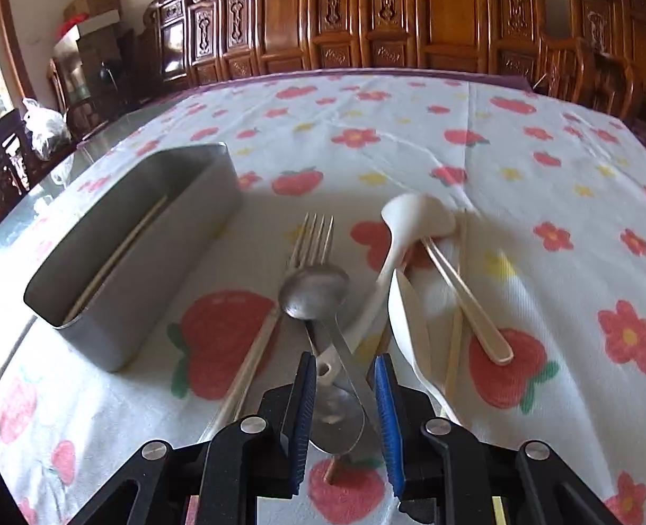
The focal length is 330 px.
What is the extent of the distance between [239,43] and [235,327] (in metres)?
1.55

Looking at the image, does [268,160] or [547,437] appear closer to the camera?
[547,437]

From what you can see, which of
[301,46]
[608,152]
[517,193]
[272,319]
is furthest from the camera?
[301,46]

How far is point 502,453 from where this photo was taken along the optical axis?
6.5 centimetres

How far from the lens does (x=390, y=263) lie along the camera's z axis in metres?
0.20

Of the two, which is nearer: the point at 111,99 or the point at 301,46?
the point at 301,46

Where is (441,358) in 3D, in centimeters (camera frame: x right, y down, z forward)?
(6.2, 5.0, 15.8)

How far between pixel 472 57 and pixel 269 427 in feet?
4.21

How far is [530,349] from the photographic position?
15.0 centimetres

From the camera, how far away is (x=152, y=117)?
2.306 feet

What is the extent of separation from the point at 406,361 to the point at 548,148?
1.078 feet

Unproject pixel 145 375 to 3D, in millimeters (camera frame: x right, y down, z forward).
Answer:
(-116, 70, 179)

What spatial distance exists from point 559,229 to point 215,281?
0.27 m

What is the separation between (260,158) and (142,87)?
190.8 centimetres

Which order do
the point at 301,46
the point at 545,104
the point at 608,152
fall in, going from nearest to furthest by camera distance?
the point at 608,152 → the point at 545,104 → the point at 301,46

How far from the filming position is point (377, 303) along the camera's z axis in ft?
0.62

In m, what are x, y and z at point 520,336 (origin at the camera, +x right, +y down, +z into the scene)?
(0.111, 0.041, 0.157)

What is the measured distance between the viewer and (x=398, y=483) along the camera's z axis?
64 mm

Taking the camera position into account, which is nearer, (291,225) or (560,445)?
(560,445)

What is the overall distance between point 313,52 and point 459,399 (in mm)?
1397

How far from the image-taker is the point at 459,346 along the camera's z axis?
0.526ft

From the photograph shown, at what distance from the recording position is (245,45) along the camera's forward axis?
1.25 m

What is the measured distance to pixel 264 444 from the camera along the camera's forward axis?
7.2cm
